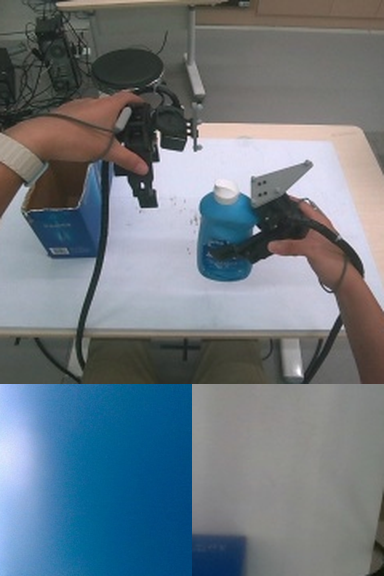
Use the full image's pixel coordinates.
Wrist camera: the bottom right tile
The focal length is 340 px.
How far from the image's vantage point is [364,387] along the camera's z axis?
1.098 feet

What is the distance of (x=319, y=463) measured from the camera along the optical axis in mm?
353

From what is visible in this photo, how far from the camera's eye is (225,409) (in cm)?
32.9

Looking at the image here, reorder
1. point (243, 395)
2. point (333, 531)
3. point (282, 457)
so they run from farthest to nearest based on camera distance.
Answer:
point (333, 531)
point (282, 457)
point (243, 395)

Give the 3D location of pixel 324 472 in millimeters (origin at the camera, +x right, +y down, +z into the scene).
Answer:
(36, -7, 356)

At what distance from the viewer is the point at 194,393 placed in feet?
1.058

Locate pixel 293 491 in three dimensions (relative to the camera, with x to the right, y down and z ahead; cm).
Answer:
(0.4, 1.2, 35.9)

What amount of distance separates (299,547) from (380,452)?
132 mm

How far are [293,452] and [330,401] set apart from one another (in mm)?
62

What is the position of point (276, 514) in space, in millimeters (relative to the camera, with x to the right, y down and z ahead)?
(-14, 37, 365)

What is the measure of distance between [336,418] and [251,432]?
0.085 metres

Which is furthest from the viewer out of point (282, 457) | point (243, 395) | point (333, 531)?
point (333, 531)

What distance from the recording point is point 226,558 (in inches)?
12.65

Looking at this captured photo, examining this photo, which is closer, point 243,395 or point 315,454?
point 243,395

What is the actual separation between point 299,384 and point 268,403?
35 millimetres

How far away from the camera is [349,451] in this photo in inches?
13.84

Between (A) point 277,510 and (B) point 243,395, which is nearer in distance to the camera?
(B) point 243,395

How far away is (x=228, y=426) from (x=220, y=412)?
0.052 feet

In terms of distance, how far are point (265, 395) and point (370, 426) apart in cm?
10.9

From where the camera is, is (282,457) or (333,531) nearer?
(282,457)

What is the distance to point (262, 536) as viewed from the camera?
371 millimetres

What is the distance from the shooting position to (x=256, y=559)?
379 mm

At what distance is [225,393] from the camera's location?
0.325m
